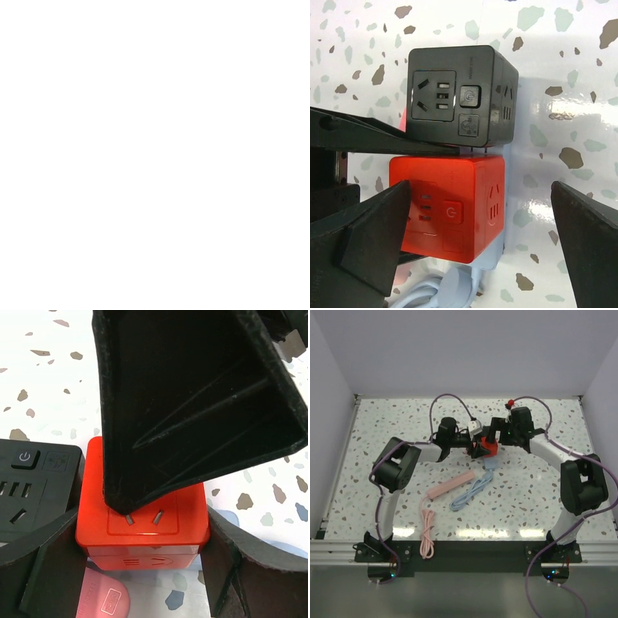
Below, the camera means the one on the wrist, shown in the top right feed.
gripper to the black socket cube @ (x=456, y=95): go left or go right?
Left.
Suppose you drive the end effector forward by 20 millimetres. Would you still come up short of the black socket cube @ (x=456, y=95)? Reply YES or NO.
YES.
